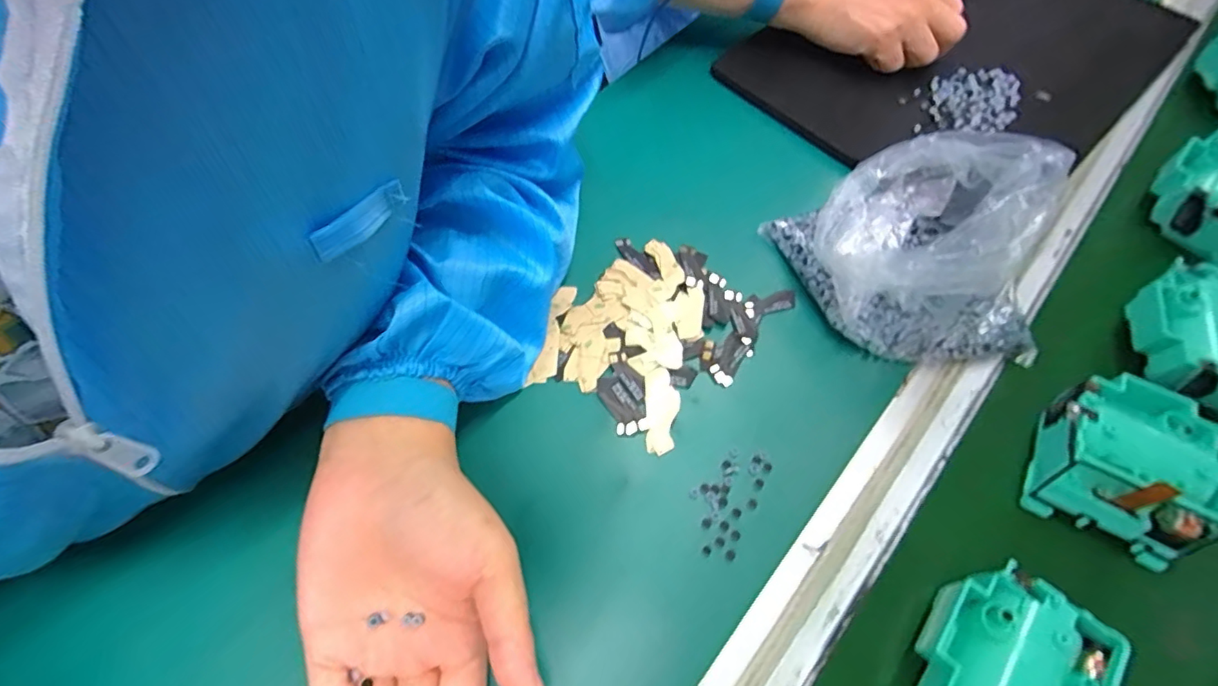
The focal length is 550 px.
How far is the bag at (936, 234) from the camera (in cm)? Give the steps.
Opposite edges: (759, 231), (1045, 231)
Physical span ~ 16.1 cm
Span in pixels = 1045 - 759 = 286 px
Distance from the camera = focal length * physical span / span in pixels = 550 * 16.1 / 286 = 31.0 cm
